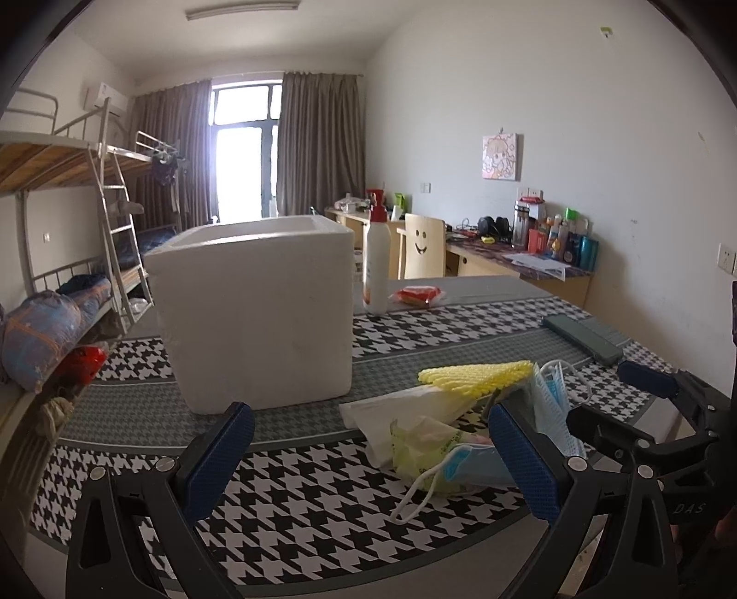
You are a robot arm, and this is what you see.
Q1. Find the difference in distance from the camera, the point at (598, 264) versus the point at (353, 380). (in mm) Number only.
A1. 657

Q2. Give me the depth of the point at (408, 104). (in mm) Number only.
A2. 2176

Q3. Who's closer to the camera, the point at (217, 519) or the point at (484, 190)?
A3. point at (217, 519)

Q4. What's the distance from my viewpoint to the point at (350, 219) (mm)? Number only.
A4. 2636

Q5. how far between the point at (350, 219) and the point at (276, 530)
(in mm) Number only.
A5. 2737

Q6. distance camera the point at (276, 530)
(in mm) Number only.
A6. 144

